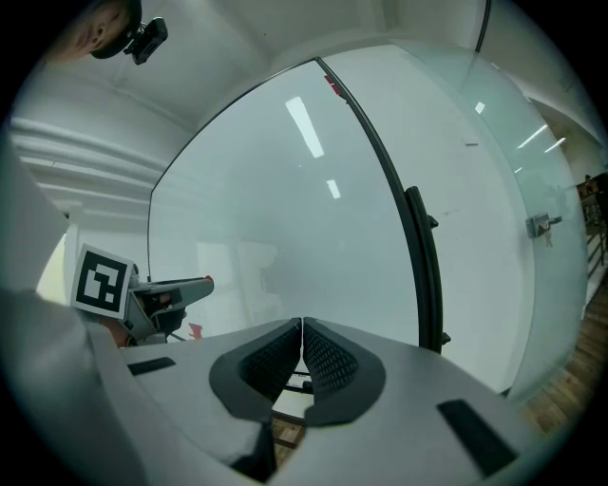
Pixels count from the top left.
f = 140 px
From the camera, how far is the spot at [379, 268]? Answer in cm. About 21.0 cm
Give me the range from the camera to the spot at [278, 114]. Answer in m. About 0.296 m
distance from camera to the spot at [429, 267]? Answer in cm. About 17.6 cm
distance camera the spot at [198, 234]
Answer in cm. About 38.5 cm
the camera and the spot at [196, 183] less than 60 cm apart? Yes
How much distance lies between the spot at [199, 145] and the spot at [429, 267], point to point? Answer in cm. About 80.9 cm
